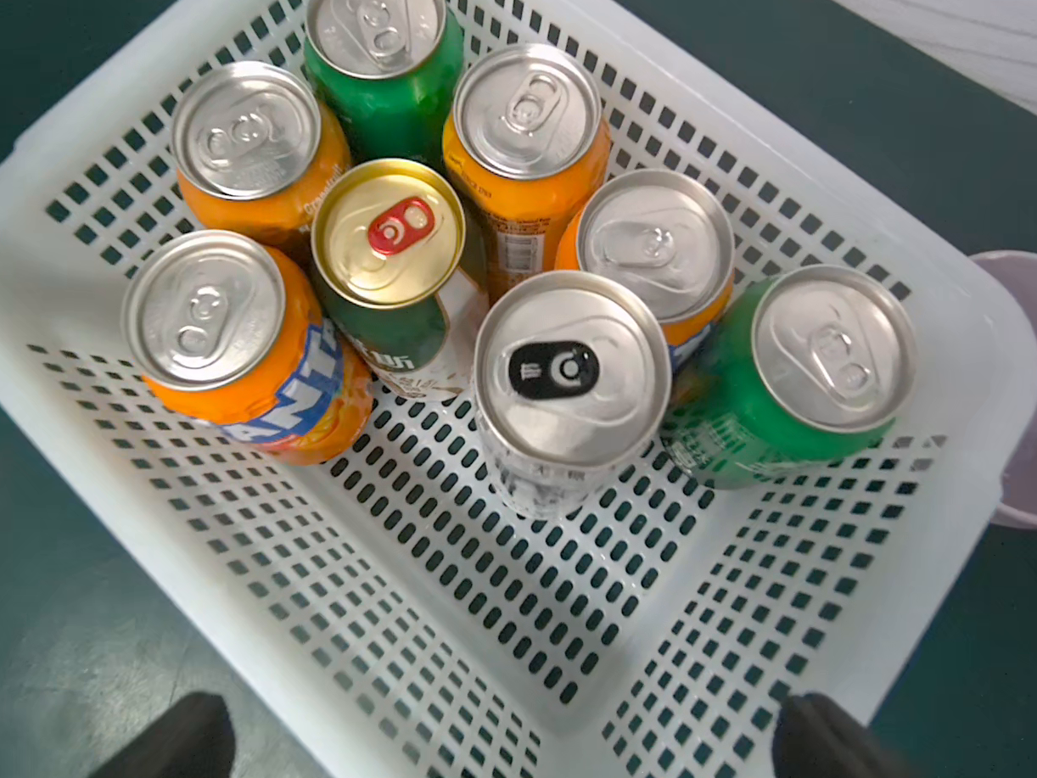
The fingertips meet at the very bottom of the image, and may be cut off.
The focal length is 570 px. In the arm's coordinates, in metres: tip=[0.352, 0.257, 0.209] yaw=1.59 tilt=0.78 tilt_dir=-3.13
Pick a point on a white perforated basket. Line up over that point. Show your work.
White perforated basket: pixel (534, 683)
Where the gripper would land: (488, 648)
Gap right in the image ≈ 0.021 m
Gap up in the image ≈ -0.014 m
Image right, in the arm's axes = (cos(yaw), sin(yaw)) = (cos(1.59), sin(1.59)) = (-0.019, 1.000)
Image up, in the arm's axes = (-sin(yaw), cos(yaw)) = (-1.000, -0.019)
Move = gap right * image right + gap up * image up = 0.021 * (-0.019, 1.000) + (-0.014) * (-1.000, -0.019) = (0.014, 0.021) m
Target = tip + move = (0.352, 0.257) + (0.014, 0.021) = (0.366, 0.278) m
Distance to move = sqrt(0.014^2 + 0.021^2) = 0.025 m
Lined up before the move (within 0.02 m)? 0.025 >= 0.02, so no
